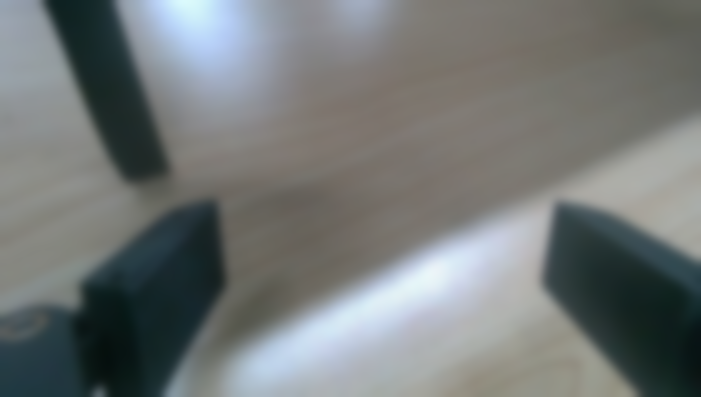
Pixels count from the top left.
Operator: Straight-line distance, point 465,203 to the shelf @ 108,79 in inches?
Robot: 4.7
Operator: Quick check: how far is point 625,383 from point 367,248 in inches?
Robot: 3.3
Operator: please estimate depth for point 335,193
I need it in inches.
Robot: 5.4
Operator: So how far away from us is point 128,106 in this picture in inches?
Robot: 4.1
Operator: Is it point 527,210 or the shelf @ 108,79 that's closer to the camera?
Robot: shelf @ 108,79
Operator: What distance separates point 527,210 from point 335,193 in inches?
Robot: 2.9
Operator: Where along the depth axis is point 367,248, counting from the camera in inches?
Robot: 5.0
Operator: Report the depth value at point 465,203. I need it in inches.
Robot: 5.7
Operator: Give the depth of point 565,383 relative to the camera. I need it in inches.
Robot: 4.3
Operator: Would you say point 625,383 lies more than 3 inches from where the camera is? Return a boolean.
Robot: true
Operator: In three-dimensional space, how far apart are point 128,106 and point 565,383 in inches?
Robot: 5.7
